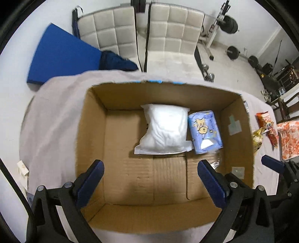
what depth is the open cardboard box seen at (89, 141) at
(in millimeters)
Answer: 190
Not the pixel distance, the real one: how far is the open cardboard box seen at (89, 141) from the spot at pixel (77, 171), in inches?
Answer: 2.5
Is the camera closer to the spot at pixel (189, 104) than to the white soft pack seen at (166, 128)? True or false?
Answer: False
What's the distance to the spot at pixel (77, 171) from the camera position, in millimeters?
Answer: 143
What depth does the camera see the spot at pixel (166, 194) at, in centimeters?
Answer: 22.9
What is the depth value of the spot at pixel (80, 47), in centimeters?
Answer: 41.9
